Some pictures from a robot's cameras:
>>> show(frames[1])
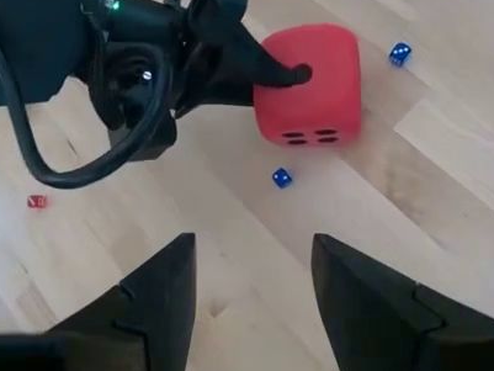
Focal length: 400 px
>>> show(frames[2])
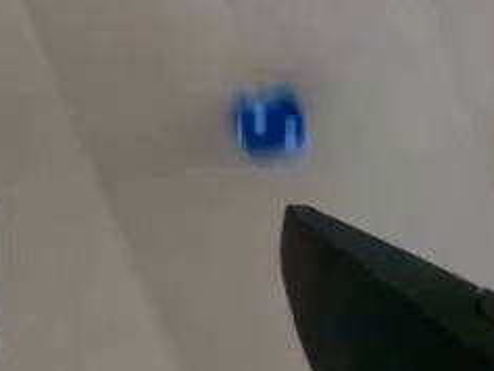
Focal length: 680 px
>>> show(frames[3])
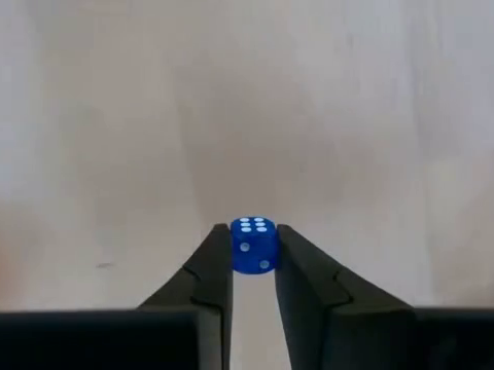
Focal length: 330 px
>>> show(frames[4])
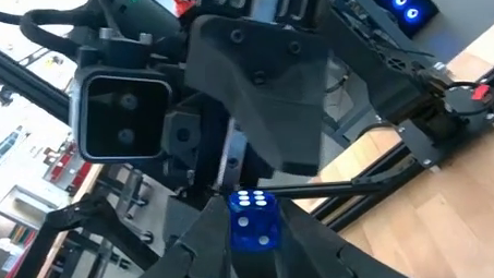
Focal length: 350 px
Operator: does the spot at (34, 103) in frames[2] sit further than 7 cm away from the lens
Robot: Yes.
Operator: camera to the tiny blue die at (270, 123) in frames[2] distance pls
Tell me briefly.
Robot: Roughly 16.9 cm from the viewpoint.
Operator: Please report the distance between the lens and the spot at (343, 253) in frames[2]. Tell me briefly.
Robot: Close to 9.3 cm.
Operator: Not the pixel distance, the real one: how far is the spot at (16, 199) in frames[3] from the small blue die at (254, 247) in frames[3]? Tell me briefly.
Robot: That's roughly 11.0 cm.
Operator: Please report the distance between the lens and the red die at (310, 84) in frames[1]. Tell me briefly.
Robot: It's 29.2 cm away.
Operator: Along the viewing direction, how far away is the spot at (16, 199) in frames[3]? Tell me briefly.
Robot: It's roughly 13.7 cm from the lens.
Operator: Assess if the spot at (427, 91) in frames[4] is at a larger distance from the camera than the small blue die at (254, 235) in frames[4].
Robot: Yes.
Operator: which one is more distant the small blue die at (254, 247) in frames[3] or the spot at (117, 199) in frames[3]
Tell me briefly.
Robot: The spot at (117, 199) in frames[3] is more distant.
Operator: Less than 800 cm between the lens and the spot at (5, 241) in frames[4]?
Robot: Yes.
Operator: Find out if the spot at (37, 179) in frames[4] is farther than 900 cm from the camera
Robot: No.
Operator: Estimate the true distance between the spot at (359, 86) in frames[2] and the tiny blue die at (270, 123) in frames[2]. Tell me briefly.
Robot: Around 2.4 cm, point to point.
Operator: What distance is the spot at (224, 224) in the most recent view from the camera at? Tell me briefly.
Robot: Roughly 8.4 cm.
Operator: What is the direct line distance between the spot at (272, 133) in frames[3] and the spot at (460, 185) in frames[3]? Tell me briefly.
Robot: Around 7.9 cm, point to point.
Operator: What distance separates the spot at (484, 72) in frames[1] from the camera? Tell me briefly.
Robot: 34.2 cm from the camera.
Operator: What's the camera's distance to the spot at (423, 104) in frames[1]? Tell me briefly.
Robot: About 35.2 cm.
